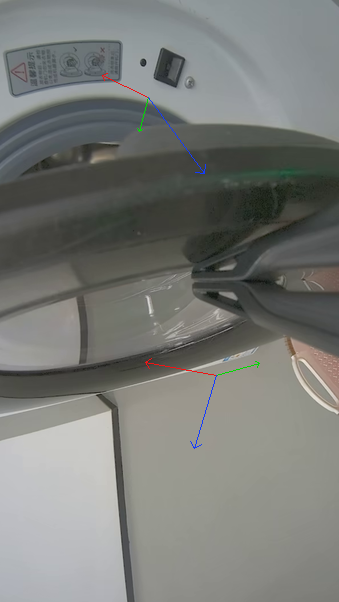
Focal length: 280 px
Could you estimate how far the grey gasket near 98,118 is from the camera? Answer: ~19.6 centimetres
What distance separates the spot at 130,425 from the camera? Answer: ~151.9 centimetres
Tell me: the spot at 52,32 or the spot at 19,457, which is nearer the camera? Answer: The spot at 52,32
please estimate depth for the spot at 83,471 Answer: ~151.0 centimetres
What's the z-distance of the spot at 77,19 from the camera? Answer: ~15.2 centimetres
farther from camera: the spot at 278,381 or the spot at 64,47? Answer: The spot at 278,381
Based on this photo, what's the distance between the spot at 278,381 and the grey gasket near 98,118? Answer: ~66.0 centimetres
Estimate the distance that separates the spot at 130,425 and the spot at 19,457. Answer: ~56.8 centimetres
